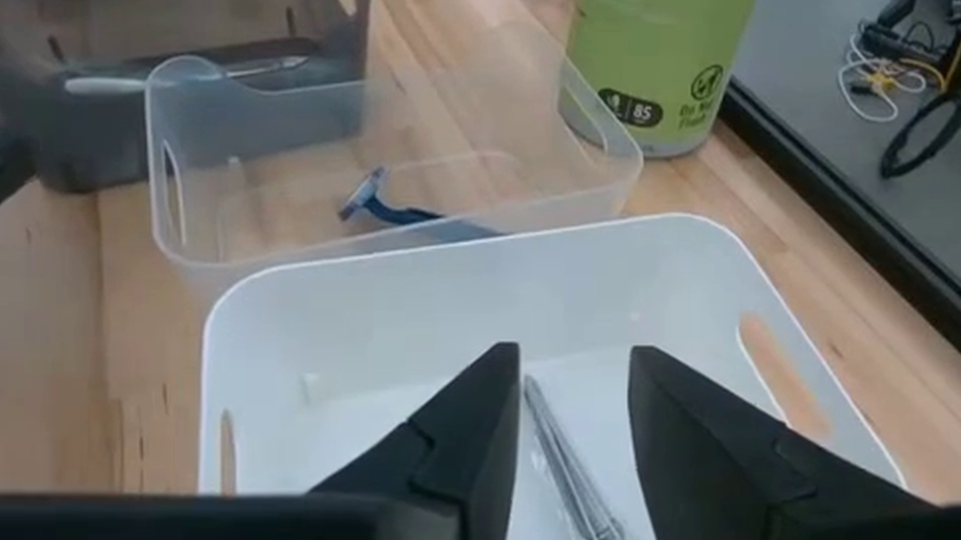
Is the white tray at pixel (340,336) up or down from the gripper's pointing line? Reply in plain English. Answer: You'd move down.
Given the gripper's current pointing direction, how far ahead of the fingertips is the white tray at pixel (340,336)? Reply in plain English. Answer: 4.9 inches from the fingertips.
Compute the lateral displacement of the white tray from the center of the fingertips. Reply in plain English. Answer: Looks like 3.3 inches left.
